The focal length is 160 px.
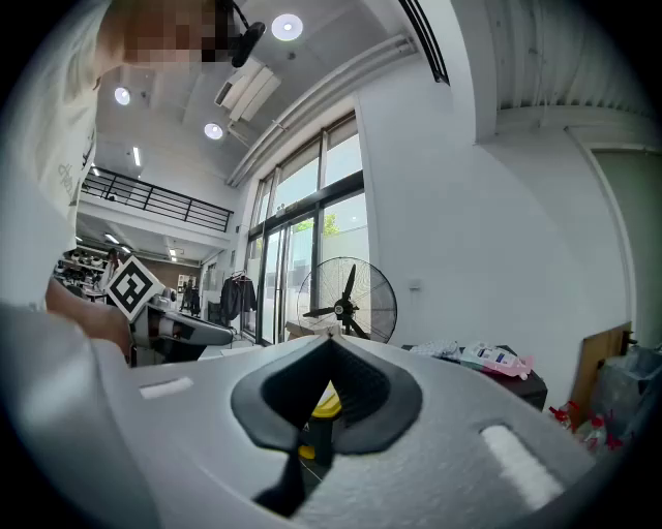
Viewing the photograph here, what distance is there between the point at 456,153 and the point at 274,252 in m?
3.011

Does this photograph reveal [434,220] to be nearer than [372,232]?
Yes

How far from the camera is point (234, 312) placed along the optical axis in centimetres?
264.8

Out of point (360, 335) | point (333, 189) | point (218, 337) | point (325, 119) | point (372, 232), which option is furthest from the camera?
point (325, 119)

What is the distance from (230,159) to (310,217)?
426.8 cm

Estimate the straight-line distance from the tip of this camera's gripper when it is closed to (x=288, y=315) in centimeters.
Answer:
252.0

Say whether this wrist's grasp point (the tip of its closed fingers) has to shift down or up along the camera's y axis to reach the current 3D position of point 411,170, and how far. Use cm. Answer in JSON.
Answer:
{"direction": "up", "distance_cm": 85.0}

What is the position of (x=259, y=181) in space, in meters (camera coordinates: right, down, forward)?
(-2.140, -2.318, 4.089)

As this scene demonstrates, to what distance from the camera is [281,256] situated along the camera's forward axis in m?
2.697

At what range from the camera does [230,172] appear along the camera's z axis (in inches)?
163.03

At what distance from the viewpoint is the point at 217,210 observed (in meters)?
3.991

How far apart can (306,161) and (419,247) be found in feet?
9.464

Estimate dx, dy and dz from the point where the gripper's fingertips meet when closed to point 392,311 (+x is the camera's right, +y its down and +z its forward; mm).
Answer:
(392, 275, 826)

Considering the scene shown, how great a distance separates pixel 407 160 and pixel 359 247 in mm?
1032

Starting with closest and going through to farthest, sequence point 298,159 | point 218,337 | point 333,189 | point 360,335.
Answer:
point 218,337 → point 360,335 → point 333,189 → point 298,159

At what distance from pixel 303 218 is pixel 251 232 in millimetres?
1898

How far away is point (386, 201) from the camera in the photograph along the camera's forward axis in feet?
4.350

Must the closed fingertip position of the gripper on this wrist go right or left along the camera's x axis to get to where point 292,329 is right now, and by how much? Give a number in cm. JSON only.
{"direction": "left", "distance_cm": 42.2}

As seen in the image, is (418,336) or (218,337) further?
(418,336)

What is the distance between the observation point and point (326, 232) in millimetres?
2164

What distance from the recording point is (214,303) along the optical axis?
3.357 m

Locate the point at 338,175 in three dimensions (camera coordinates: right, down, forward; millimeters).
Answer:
(104, -1286, 2200)

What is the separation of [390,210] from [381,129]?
3.617 ft

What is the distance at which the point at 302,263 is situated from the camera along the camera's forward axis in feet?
7.676

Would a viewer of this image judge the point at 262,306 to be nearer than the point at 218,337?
No

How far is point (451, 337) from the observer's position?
846 mm

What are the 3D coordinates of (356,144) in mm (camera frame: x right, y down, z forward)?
(378, -1795, 2088)
